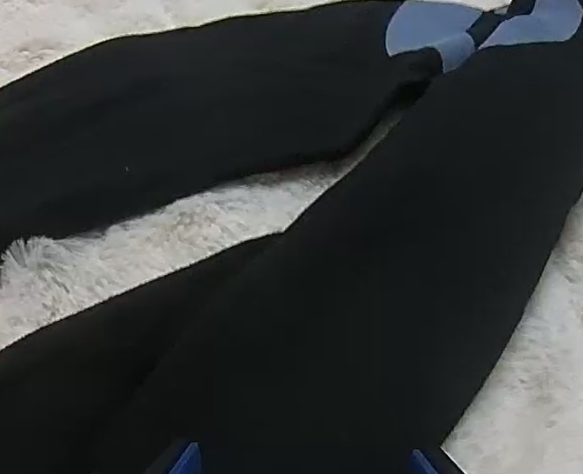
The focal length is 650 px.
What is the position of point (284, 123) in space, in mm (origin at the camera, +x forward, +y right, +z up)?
(271, -3, 47)

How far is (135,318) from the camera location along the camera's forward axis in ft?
0.612

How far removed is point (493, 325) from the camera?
8.22 inches

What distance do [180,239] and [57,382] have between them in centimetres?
7.1

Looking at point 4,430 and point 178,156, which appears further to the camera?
point 178,156

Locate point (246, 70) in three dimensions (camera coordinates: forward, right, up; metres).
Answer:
(0.307, -0.022, 0.080)

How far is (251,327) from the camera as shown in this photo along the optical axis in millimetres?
176

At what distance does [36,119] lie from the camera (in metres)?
0.260

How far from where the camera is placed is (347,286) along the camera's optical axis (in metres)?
0.194

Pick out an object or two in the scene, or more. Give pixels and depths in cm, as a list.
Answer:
- leggings (328, 243): 20.3 cm

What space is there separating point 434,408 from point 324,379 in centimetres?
3.5

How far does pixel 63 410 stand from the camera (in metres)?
0.160

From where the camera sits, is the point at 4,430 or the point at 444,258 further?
the point at 444,258

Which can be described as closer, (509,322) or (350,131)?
(509,322)

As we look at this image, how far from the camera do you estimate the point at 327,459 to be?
0.156 meters

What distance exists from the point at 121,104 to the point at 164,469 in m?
0.187

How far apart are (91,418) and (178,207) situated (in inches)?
3.58

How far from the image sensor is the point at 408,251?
209 mm
